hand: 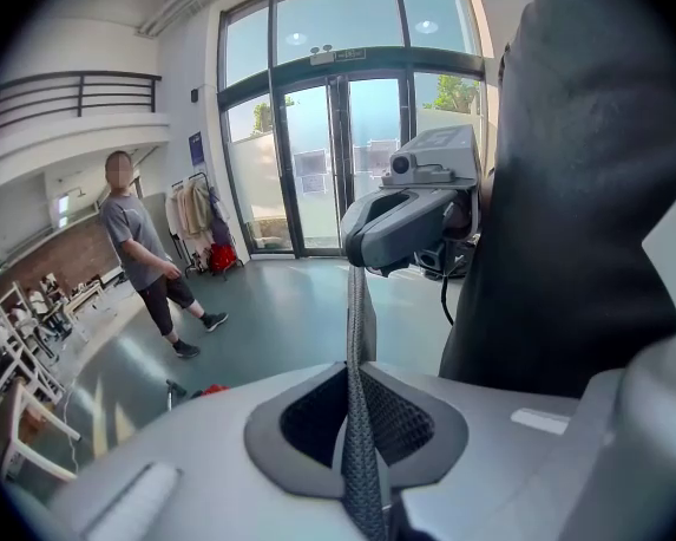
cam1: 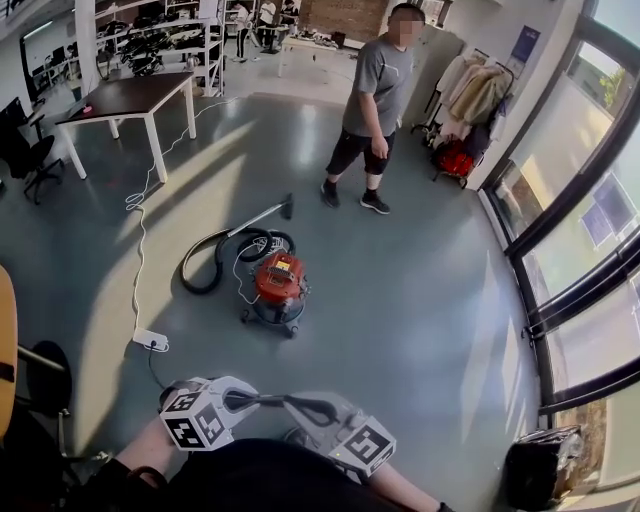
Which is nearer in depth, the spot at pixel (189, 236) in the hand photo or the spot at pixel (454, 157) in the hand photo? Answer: the spot at pixel (454, 157) in the hand photo
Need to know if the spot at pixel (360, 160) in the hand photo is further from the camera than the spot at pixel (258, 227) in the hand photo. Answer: no
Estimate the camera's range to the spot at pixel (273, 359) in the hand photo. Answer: ~1.24 m
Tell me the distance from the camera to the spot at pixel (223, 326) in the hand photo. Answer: ~1.56 m
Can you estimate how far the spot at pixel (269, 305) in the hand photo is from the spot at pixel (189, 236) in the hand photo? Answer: ~1.49 m
